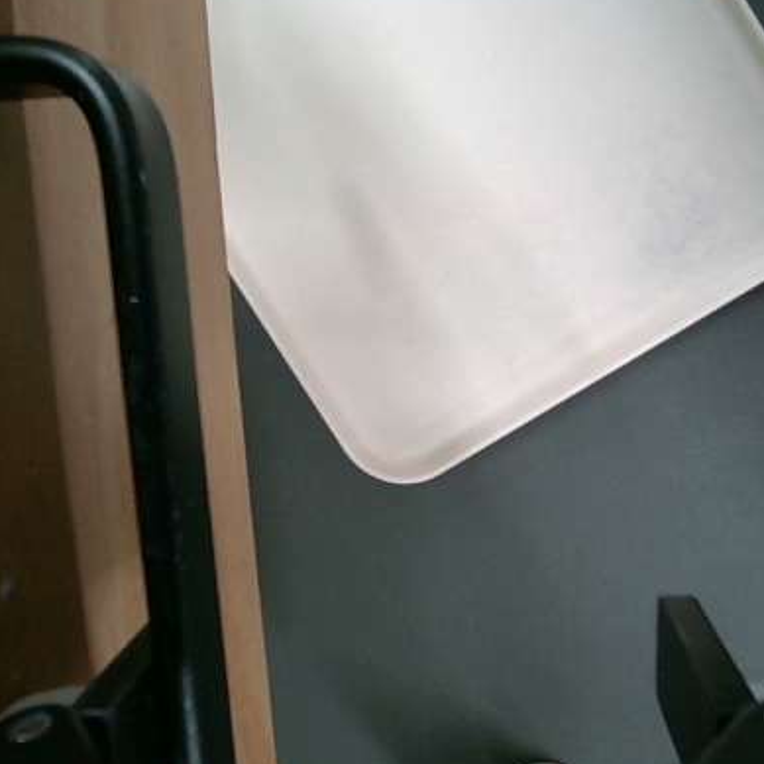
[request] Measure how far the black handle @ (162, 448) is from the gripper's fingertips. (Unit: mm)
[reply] The straight-line distance between the gripper tips and the black handle @ (162, 448) is 68mm.
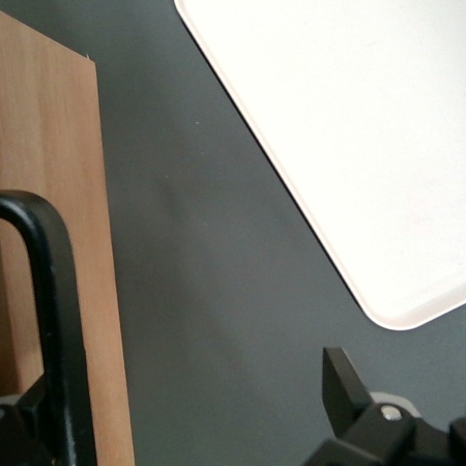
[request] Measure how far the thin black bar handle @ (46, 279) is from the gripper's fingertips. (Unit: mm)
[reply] The straight-line distance between the gripper tips and the thin black bar handle @ (46, 279) is 72mm.
